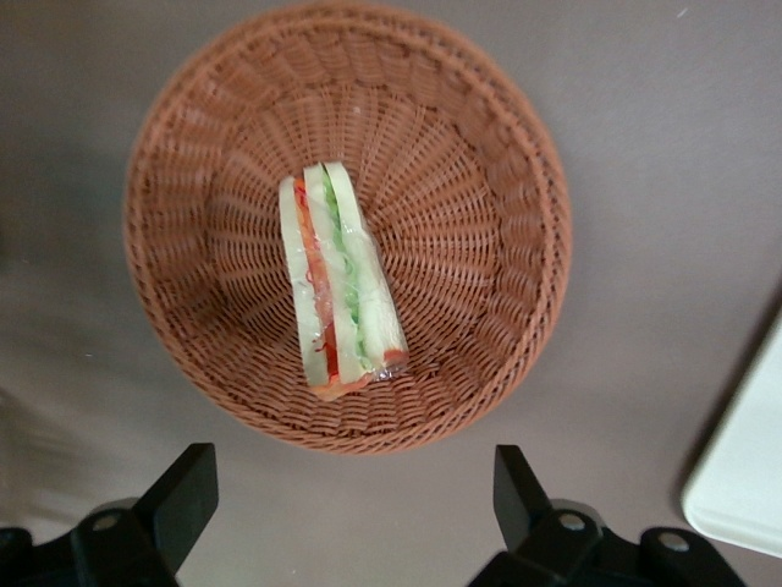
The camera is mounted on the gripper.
What gripper opening do I need for the sandwich at column 336, row 287 (cm)?
5.3 cm

Which of the basket at column 489, row 245 and the sandwich at column 336, row 287 is at the greater distance from the camera?
the basket

Measure how far the sandwich at column 336, row 287 and the basket at column 489, row 245 are from each other. (Unit: cm)
12.2 cm

